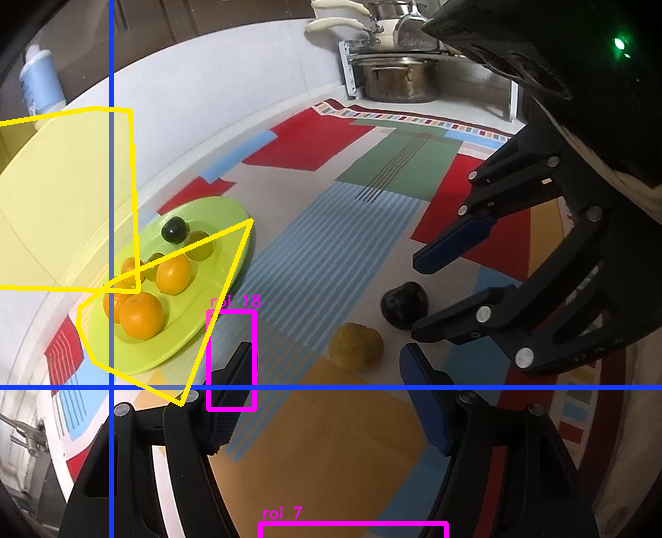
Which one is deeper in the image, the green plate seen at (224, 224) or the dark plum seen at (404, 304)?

green plate

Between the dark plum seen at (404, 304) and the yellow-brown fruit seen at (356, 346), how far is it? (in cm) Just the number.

3.5

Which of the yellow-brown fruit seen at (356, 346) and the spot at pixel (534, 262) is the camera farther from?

spot at pixel (534, 262)

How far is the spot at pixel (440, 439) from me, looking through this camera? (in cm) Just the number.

6.4

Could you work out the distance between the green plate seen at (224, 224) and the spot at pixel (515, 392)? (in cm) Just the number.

27.4

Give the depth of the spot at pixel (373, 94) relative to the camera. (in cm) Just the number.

47.2

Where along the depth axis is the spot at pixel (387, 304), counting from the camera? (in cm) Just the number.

13.8

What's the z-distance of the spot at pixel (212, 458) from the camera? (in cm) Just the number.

11.4

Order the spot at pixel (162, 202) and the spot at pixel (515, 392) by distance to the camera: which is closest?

spot at pixel (515, 392)

